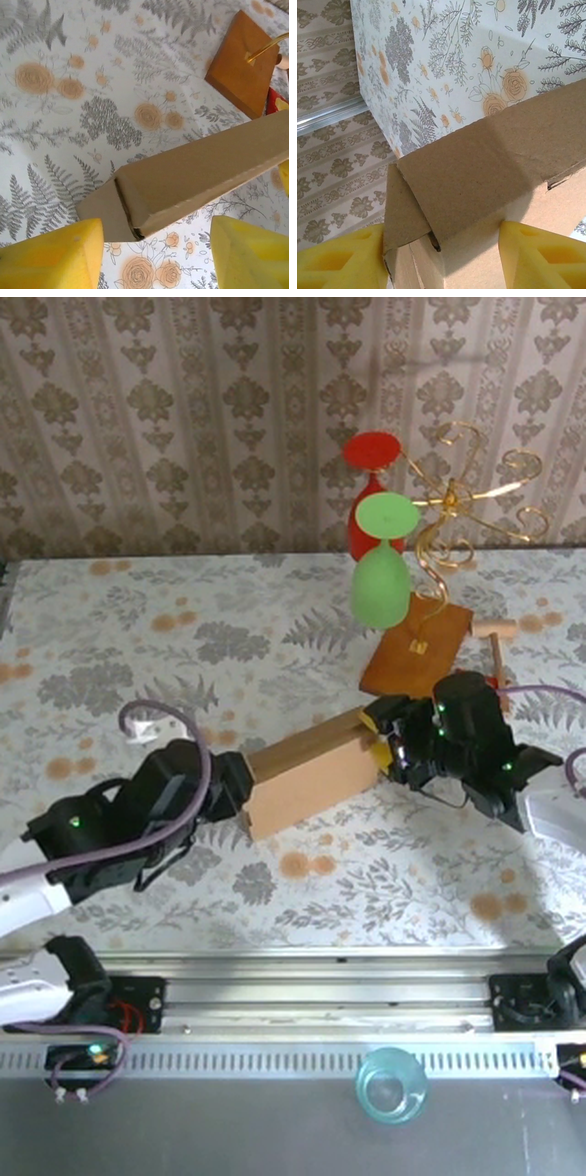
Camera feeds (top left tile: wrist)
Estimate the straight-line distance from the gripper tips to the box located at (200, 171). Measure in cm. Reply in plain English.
Around 6.5 cm to the box located at (200, 171).
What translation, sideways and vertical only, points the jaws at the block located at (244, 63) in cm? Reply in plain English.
Shift 16.3 cm right and 0.8 cm up.
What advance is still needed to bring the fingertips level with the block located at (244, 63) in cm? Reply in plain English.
38.8 cm.
